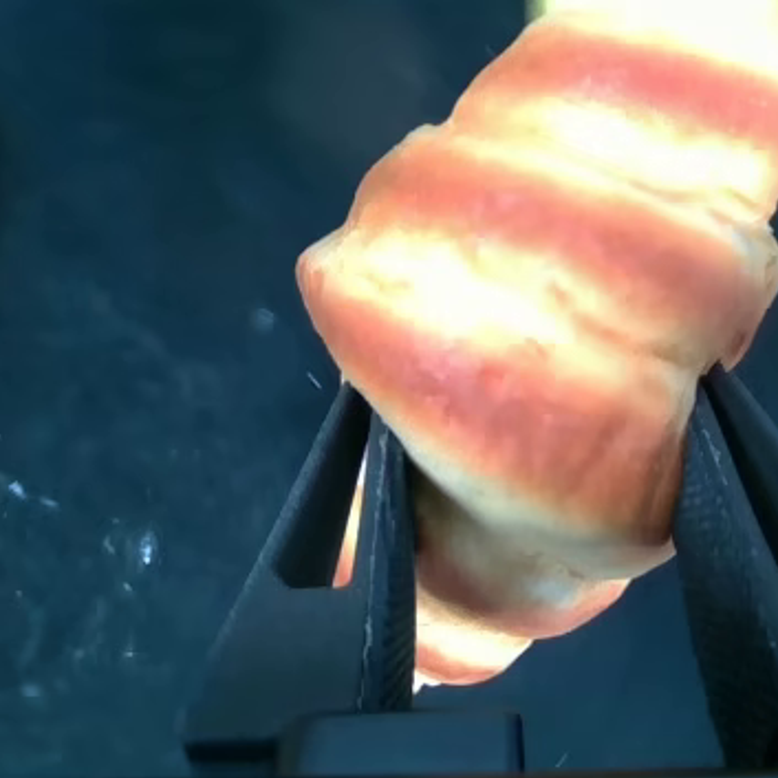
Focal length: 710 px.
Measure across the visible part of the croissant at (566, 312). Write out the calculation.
True size ~ 5.5 cm
Endpoints: (343, 220), (706, 370)
Apparent size = sqrt((706 - 343)**2 + (370 - 220)**2) = 393 px
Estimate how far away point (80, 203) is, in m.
0.17
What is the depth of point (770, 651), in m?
0.07
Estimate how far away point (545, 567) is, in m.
0.10
